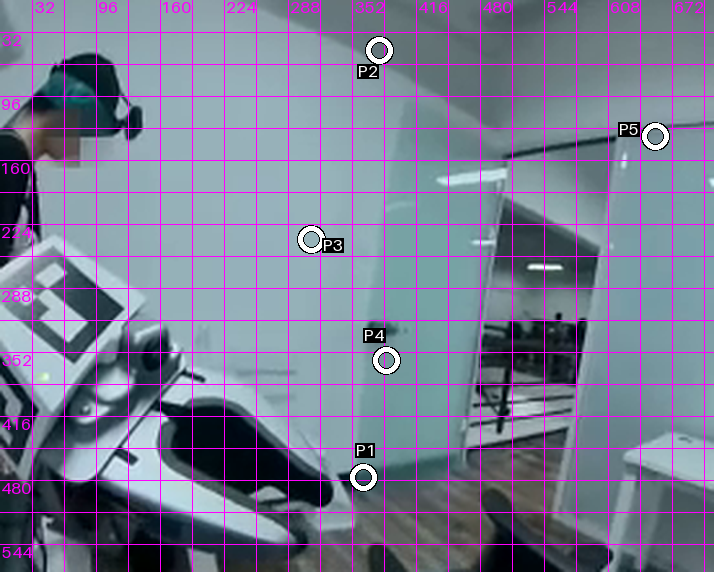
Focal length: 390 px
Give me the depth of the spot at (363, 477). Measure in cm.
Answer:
205
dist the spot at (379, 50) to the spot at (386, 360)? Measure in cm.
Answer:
163
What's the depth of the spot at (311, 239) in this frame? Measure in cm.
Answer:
193
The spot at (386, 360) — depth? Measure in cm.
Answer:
212
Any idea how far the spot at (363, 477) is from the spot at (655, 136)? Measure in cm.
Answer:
239
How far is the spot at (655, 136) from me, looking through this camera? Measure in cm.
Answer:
155
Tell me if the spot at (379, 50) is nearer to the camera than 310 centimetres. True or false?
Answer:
True.
